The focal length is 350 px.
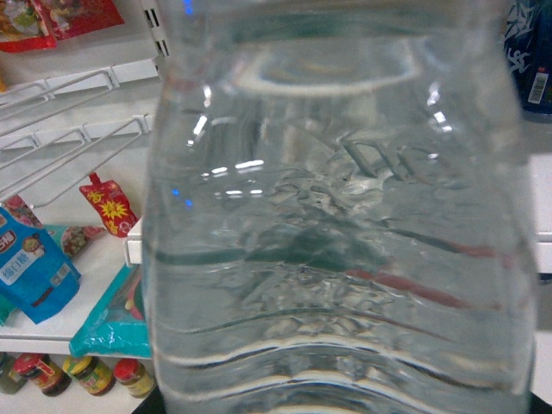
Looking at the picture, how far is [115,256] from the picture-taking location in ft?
2.624

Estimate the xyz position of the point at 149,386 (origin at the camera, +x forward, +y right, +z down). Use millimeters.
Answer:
(801, -311, 397)

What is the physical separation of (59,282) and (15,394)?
482 millimetres

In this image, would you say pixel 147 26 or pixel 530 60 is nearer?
pixel 530 60

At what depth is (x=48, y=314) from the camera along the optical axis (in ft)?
2.204

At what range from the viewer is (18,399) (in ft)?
2.951

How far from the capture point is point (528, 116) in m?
0.450

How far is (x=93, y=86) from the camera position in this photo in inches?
25.55

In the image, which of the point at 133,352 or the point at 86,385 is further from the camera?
the point at 86,385

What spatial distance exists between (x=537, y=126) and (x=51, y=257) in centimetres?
85.2

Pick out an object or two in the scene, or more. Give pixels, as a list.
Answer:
- clear ribbed water bottle [336,224]

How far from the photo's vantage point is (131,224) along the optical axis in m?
0.841

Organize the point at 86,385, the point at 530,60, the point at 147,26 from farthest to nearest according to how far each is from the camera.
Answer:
1. the point at 86,385
2. the point at 147,26
3. the point at 530,60

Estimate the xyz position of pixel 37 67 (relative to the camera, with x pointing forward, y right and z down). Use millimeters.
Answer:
(671, -483, -294)

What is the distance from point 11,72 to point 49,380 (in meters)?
0.723

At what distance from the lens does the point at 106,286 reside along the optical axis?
2.352 ft

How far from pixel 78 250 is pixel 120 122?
1.129 feet

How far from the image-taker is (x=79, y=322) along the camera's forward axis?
0.650m
